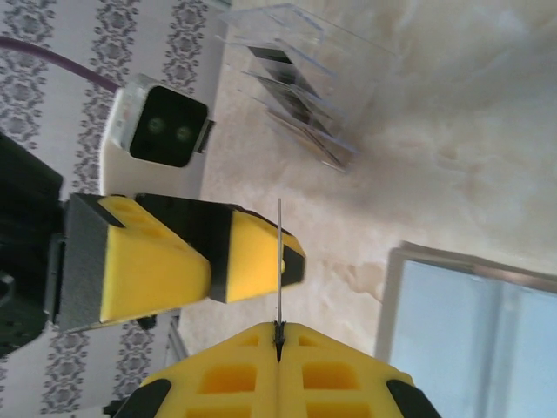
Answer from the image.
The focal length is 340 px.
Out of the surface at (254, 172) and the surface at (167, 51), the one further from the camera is the surface at (167, 51).
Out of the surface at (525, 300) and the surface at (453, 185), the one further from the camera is the surface at (453, 185).
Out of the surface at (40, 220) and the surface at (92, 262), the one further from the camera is the surface at (40, 220).
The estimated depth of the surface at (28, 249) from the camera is 22.3 cm.
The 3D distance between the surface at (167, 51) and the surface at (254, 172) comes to 41.5 cm.
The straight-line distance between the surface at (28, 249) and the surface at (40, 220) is 2.7 cm.
